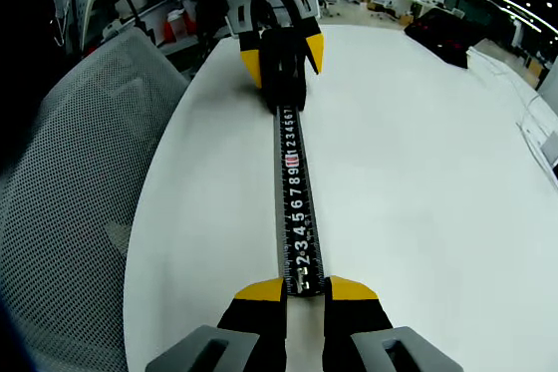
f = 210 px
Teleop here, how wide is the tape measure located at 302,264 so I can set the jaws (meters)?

It's about 0.025 meters across.

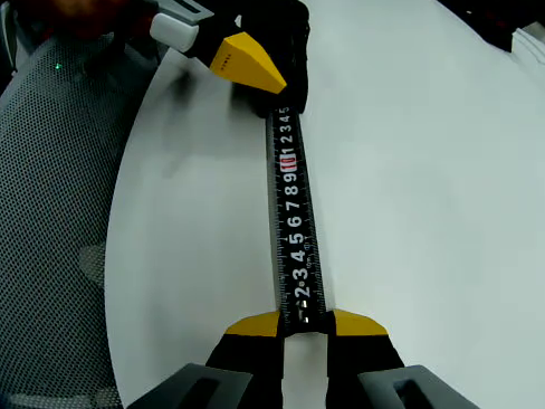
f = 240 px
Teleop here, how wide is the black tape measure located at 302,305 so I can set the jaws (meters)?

It's about 0.022 meters across.

